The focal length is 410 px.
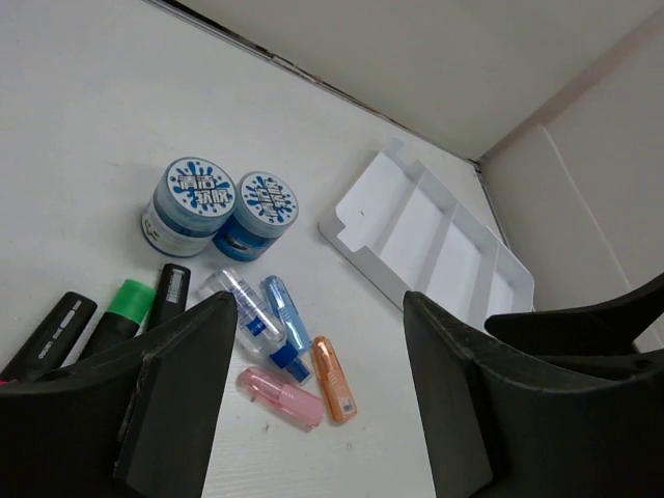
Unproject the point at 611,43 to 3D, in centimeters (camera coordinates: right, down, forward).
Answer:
(50.9, -39.0, 73.9)

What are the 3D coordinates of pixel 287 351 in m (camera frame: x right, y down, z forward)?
(-0.043, 0.088, 0.373)

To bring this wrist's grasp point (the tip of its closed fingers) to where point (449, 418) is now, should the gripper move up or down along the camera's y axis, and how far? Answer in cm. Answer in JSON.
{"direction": "down", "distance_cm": 2.1}

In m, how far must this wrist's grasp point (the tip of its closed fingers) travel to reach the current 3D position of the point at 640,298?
0.229

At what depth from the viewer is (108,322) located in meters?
0.301

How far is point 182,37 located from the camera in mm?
530

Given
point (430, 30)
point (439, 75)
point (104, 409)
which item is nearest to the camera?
point (104, 409)

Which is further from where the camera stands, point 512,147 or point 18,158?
point 512,147

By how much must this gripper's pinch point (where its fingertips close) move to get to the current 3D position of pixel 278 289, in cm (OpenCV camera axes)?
(-5.1, 1.9, 26.2)

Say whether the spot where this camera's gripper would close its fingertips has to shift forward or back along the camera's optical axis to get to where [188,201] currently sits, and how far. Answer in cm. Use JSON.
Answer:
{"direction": "forward", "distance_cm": 17.9}

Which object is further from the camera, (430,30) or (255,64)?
(430,30)

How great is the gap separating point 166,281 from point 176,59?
0.314 meters

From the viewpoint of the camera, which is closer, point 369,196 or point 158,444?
point 158,444

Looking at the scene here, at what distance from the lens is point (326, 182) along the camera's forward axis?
564mm

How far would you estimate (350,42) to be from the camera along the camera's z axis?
0.662 m

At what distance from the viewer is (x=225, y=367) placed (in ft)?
0.446

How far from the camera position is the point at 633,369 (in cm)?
18.9

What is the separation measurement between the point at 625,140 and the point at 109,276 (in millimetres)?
856

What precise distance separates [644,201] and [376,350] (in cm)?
57.6

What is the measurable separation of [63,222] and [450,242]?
1.801 ft

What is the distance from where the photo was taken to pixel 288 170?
0.529 meters

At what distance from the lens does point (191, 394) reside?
103 millimetres

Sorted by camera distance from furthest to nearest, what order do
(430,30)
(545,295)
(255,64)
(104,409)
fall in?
(545,295) > (430,30) > (255,64) > (104,409)

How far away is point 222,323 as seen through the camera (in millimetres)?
131

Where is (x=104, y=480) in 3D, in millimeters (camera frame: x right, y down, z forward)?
(-40, 39, 69)

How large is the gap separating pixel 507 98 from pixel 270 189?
650mm

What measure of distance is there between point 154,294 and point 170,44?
0.352m
